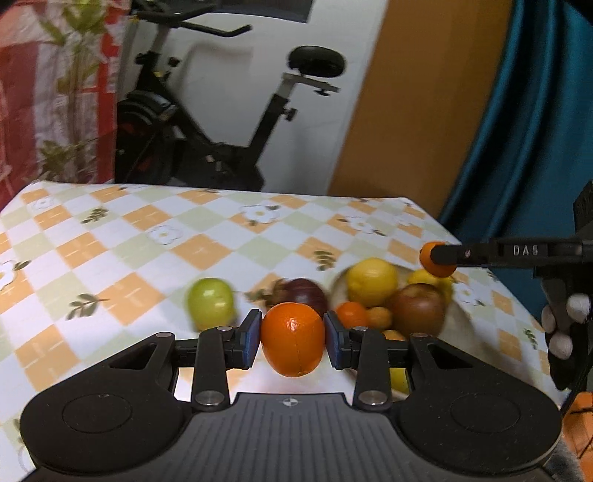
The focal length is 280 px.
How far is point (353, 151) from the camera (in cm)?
64.3
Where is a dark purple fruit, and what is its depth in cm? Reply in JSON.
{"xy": [306, 293], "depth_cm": 23.1}
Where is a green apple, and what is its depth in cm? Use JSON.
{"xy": [211, 304], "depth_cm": 22.1}
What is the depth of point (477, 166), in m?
0.582
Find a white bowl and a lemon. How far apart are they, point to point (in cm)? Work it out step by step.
White bowl: pixel (458, 319), depth ≈ 30.4 cm
Lemon: pixel (373, 282), depth ≈ 28.1 cm
Gap in the image plane ≈ 14.1 cm
Depth gap = 30.4 - 28.1 = 2.3 cm
Distance = sqrt(gap in the image plane^2 + depth gap^2) = sqrt(14.1^2 + 2.3^2) = 14.3 cm
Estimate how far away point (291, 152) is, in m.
1.253
